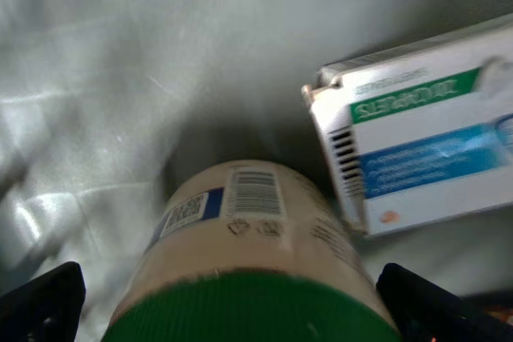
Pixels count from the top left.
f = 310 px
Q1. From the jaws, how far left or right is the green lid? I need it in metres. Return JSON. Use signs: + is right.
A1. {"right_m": 0.004}

